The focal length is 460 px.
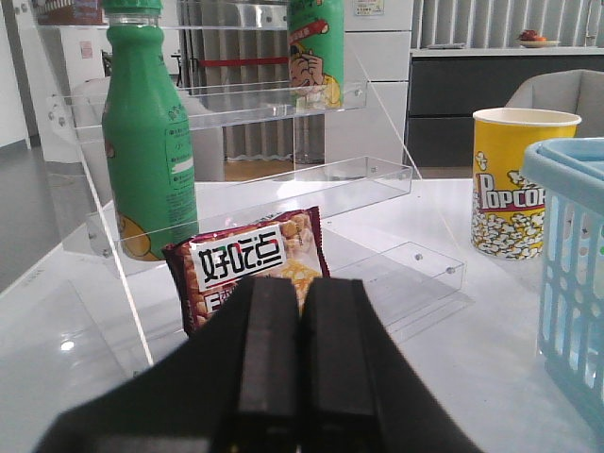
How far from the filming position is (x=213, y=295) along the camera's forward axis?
1.154 ft

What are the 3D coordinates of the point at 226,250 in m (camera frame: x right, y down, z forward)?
(-0.060, 0.035, 0.360)

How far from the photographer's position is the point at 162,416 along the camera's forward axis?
0.064 metres

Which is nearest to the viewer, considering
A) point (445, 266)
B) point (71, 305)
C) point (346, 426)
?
point (346, 426)

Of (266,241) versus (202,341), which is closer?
(202,341)

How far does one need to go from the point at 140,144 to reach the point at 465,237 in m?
0.486

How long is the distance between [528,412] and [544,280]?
0.340 ft

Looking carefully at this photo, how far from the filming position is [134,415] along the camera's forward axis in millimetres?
63

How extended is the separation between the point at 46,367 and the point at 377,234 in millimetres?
444

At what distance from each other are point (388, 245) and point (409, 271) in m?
0.080

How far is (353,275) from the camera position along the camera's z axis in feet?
1.859

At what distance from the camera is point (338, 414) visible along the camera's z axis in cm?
6.9

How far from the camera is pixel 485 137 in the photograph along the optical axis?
0.561 m

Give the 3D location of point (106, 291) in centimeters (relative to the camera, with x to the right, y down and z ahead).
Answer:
(-22.7, 9.9, 53.7)

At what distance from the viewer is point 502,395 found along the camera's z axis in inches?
14.63

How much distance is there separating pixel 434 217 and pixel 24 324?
57.2 centimetres

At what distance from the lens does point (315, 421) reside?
0.230 ft

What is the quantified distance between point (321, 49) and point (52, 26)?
0.867 feet

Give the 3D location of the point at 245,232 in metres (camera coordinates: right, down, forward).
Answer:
(-0.046, 0.022, 0.374)

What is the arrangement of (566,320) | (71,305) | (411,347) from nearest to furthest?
(566,320)
(411,347)
(71,305)

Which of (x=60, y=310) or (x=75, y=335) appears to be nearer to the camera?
(x=75, y=335)

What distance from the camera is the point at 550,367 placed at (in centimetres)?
39.0
